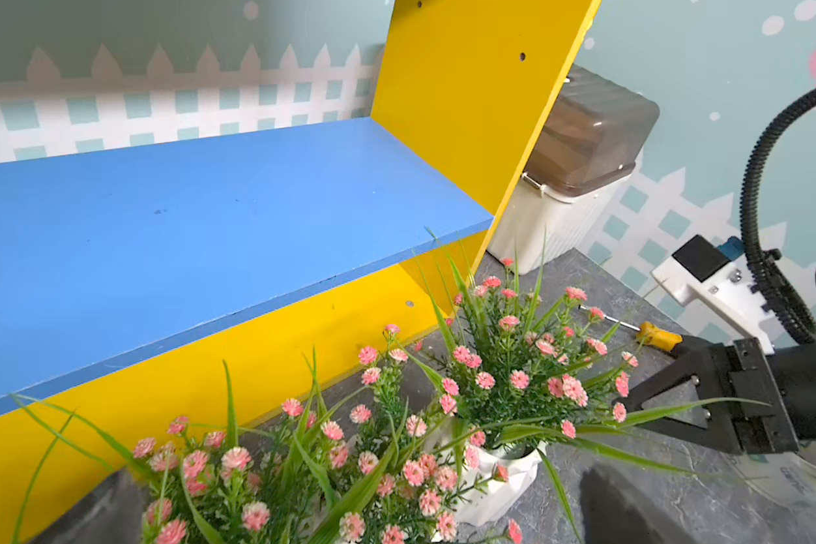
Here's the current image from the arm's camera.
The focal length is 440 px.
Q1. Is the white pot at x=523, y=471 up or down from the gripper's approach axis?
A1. down

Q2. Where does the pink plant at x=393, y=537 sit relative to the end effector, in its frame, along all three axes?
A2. 0.015 metres right, 0.103 metres down, 0.055 metres forward

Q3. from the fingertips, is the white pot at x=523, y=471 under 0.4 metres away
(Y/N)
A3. Y

